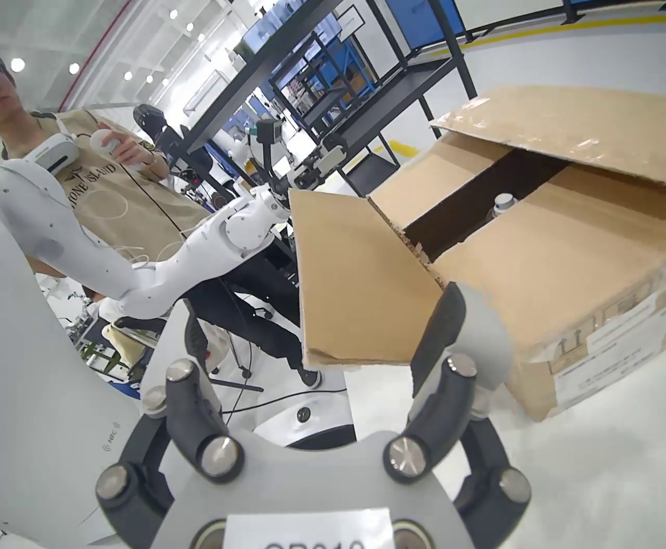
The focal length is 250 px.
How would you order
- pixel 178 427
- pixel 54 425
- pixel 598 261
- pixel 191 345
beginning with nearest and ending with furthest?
pixel 178 427 → pixel 191 345 → pixel 598 261 → pixel 54 425

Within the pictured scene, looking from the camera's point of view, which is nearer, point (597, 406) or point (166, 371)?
point (166, 371)

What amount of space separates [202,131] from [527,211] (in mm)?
781

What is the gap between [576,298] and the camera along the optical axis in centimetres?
14.1

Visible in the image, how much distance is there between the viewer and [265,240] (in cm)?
53.5

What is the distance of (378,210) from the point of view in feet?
1.15

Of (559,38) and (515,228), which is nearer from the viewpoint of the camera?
(515,228)

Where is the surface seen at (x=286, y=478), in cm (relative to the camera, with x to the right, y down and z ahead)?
(-0.9, 4.7, 5.9)

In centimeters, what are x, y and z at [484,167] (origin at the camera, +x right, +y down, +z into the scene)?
(17.5, -11.9, 26.6)

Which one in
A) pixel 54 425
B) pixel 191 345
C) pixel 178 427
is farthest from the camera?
pixel 54 425

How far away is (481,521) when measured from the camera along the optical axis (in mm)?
61

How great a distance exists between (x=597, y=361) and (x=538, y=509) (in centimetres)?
14.5

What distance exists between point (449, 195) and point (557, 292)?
162 mm

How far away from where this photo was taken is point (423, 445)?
0.06 meters

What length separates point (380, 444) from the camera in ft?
0.21

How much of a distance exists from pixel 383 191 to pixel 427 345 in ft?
1.04

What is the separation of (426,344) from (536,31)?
10.917ft

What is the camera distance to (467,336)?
80 millimetres

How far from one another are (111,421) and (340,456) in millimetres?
425

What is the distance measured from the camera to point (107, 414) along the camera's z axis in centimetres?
32.9

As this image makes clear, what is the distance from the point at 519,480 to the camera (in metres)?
0.07

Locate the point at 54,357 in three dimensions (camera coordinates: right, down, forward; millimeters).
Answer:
(-351, 104, 307)

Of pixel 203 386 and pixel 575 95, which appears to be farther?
pixel 575 95
